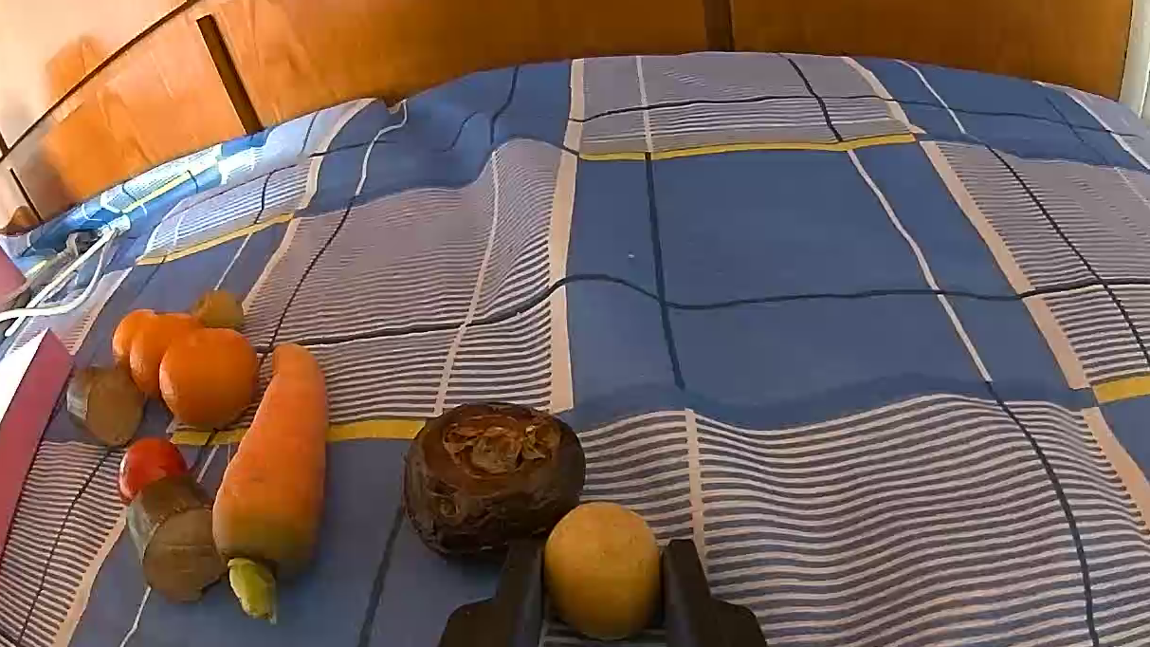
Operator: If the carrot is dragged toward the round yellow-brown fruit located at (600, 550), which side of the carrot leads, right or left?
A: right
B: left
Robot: A
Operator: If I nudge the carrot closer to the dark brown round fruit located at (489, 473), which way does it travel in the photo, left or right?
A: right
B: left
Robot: A
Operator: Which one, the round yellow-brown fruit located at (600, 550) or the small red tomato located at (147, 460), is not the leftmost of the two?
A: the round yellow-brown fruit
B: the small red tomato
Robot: A
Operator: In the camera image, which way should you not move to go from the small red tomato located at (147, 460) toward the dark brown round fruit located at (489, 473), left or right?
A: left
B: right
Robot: A
